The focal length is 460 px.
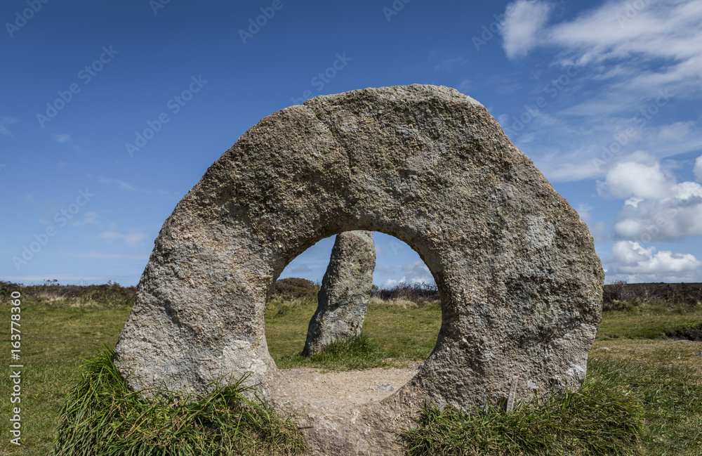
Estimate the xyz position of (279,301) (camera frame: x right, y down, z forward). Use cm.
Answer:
(-319, 326, 2044)

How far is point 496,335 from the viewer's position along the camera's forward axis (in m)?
4.55

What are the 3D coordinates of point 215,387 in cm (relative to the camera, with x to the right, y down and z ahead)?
(-133, 157, 455)

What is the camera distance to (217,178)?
471 centimetres

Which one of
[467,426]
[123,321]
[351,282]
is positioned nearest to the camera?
[467,426]

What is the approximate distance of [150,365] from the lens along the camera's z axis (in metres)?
4.62

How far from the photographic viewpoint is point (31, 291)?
2308 cm

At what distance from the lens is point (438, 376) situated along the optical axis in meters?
4.58

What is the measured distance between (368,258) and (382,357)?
2.28 meters

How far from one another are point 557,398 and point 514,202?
2.01m

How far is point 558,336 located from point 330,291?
245 inches

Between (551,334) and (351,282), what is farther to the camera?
(351,282)

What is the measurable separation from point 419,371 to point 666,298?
72.6 feet

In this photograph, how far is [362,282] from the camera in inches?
416

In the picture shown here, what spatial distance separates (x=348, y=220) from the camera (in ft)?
15.7

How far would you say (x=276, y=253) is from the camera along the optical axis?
4777mm

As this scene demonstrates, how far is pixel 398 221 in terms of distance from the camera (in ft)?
15.3

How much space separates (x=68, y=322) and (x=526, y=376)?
16.1 m

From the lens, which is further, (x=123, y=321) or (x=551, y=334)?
(x=123, y=321)

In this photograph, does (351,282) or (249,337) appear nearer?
(249,337)

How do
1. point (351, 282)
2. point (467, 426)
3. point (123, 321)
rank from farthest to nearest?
point (123, 321)
point (351, 282)
point (467, 426)

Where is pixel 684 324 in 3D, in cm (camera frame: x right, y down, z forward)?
(950, 276, 1317)

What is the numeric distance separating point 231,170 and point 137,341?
6.43ft
